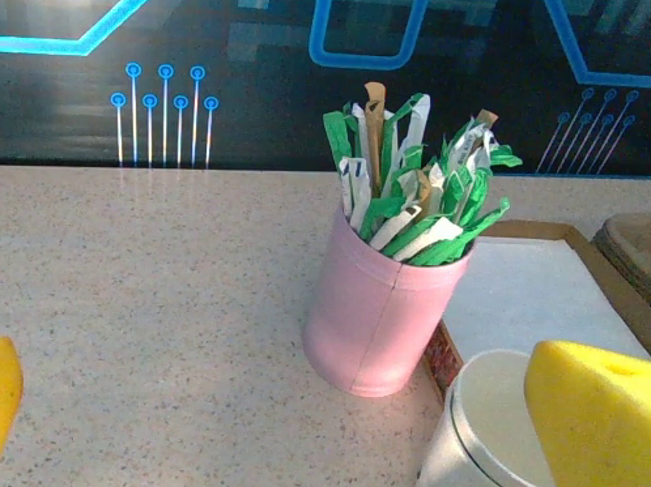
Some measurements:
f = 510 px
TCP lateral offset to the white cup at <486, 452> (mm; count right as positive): 114
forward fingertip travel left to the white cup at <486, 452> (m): 0.11
